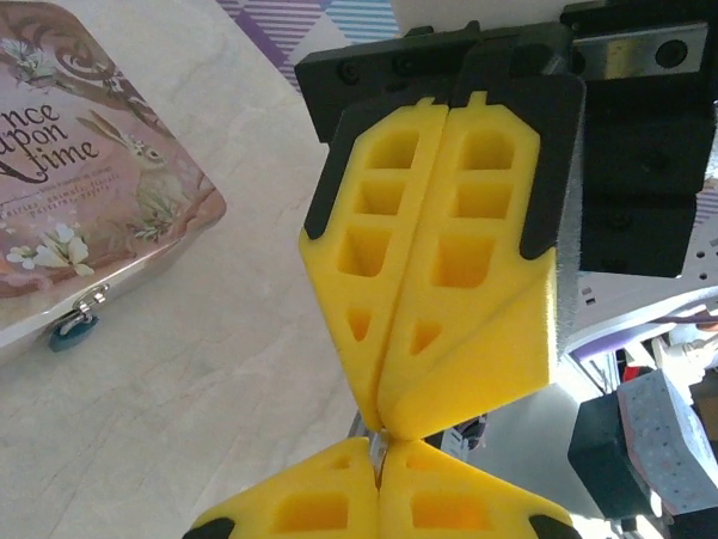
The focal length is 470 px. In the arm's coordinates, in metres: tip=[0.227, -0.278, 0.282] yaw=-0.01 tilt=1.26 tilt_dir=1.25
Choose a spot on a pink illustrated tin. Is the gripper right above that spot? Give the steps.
Pink illustrated tin: pixel (84, 179)
Where the gripper would land: (379, 465)
Gap right in the image ≈ -0.074 m
Gap up in the image ≈ 0.191 m
Image right, in the arm's axes = (cos(yaw), sin(yaw)) = (cos(-0.01), sin(-0.01)) = (1.000, -0.010)
Image up, in the arm's axes = (-sin(yaw), cos(yaw)) = (0.010, 1.000)
Move = gap right × image right + gap up × image up = -0.074 × (1.000, -0.010) + 0.191 × (0.010, 1.000) = (-0.072, 0.192) m
New position = tip + move = (0.227, -0.278) + (-0.072, 0.192) = (0.155, -0.086) m
Length of the move = √((-0.072)² + 0.192²) = 0.205 m
Lined up (within 0.02 m)? 0.205 ≥ 0.02, so no
